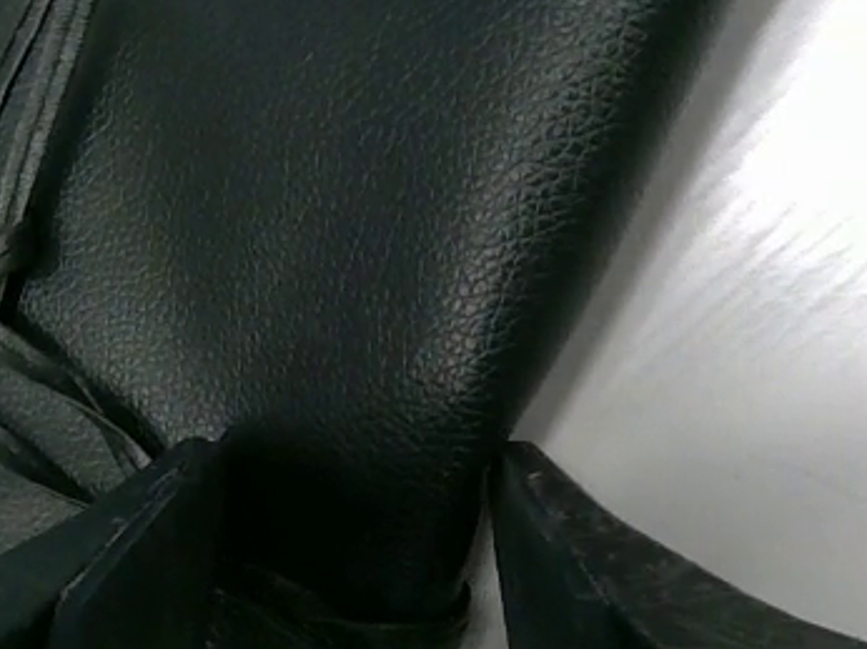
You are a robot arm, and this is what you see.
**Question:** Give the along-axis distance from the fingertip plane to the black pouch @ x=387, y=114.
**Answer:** Projected onto the approach axis, the distance from the fingertips to the black pouch @ x=387, y=114 comes to 3.1 centimetres.

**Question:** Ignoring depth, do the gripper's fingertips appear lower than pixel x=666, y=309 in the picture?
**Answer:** Yes.

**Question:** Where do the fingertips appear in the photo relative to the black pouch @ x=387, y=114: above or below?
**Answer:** In the photo, the fingertips are below the black pouch @ x=387, y=114.

